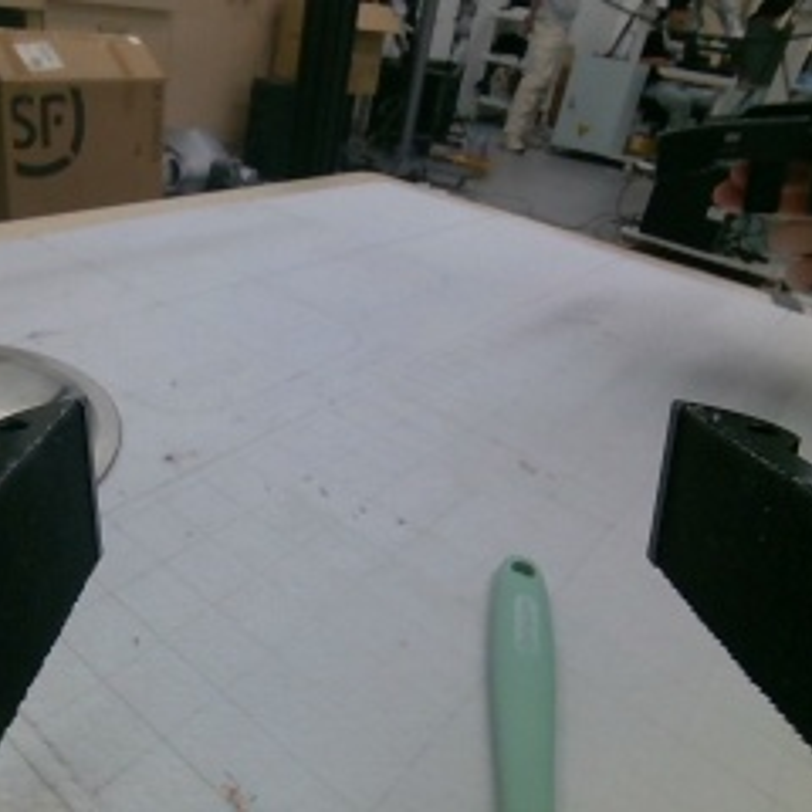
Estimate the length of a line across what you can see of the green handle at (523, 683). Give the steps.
Physical span ≈ 1.7 cm
Opposite edges: (492, 683), (553, 683)
Span in the image = 553 − 492 = 61 px
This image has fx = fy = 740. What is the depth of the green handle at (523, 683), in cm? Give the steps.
Depth = focal length × physical span / span in the image = 740 × 1.7 / 61 = 20.6 cm
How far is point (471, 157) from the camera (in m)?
4.17
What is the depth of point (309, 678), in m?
0.20
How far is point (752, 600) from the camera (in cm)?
8.1
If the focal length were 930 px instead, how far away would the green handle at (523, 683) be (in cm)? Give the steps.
Depth = focal length × physical span / span in the image = 930 × 1.7 / 61 = 25.9 cm
